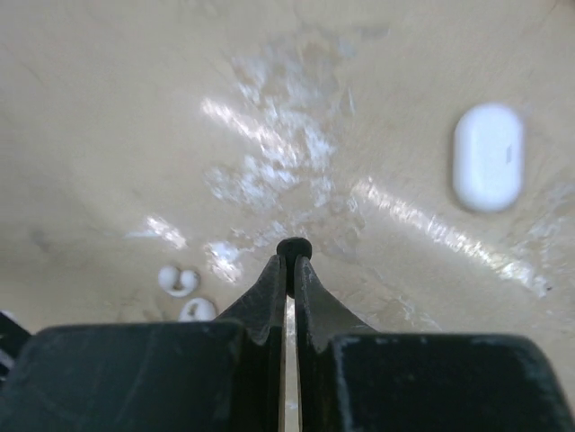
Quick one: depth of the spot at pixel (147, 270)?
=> 268 millimeters
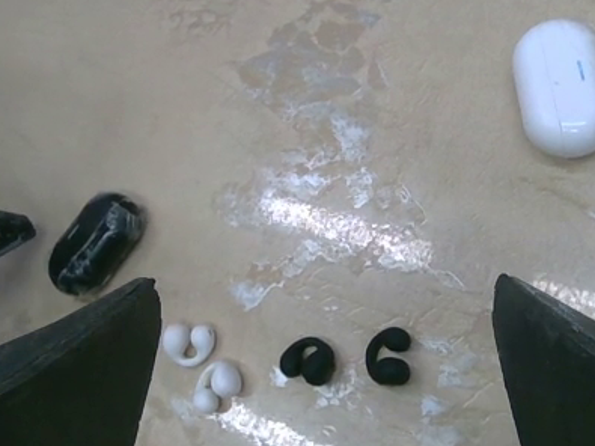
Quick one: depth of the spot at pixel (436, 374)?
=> 265 millimeters
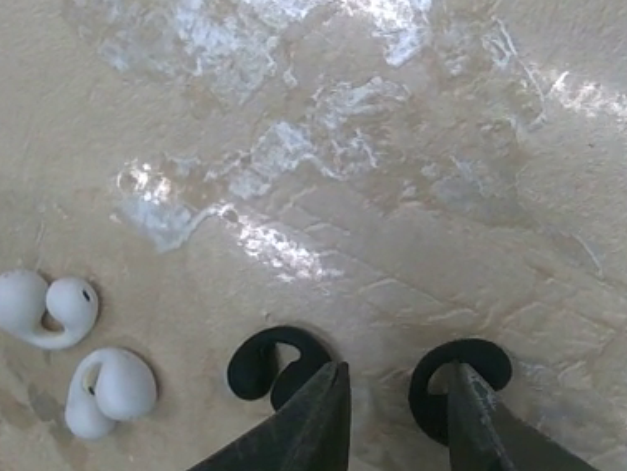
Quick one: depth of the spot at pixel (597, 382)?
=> 146 millimeters
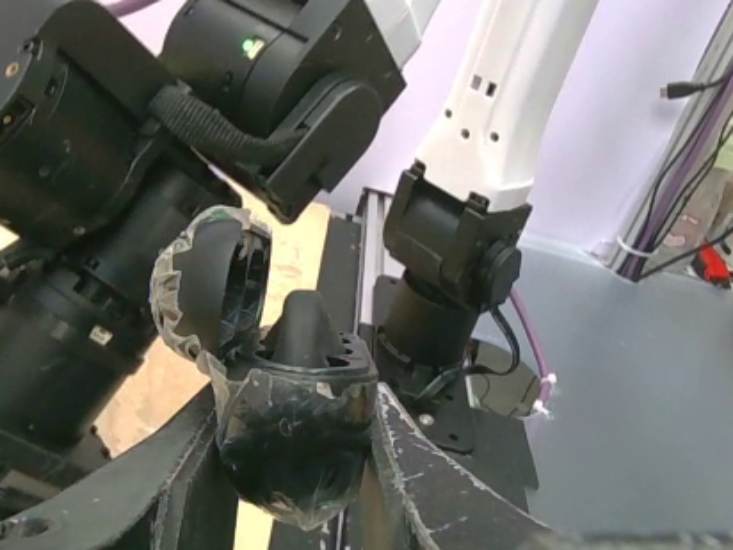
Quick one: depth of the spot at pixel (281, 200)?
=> 242 millimeters
